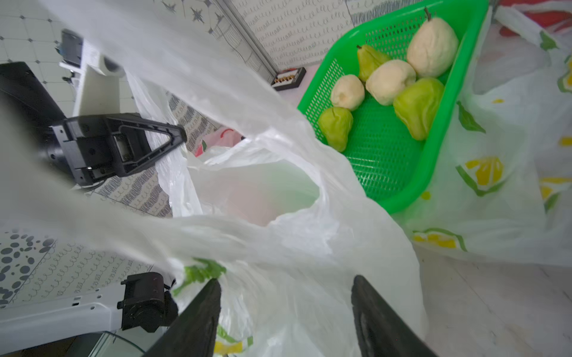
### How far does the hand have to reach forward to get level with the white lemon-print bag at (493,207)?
0.12 m

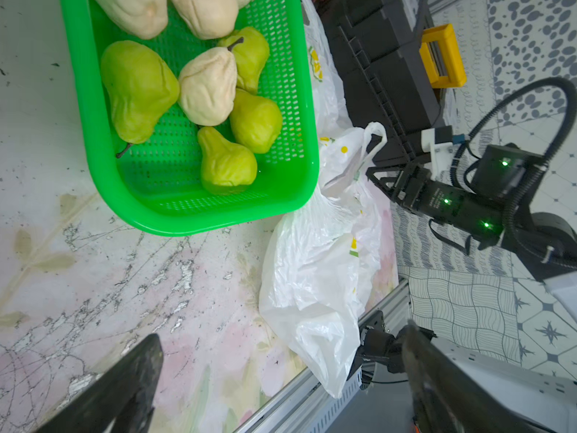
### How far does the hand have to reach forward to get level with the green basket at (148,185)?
0.21 m

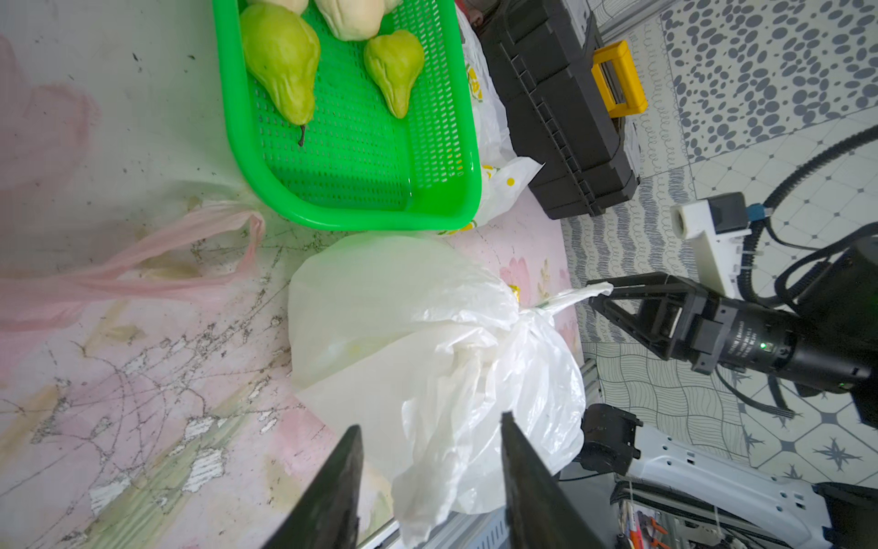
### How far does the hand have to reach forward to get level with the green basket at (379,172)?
0.34 m

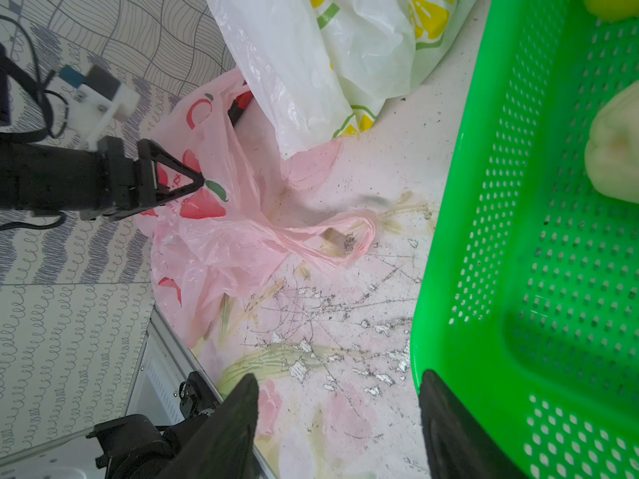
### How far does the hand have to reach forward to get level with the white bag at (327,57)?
0.18 m

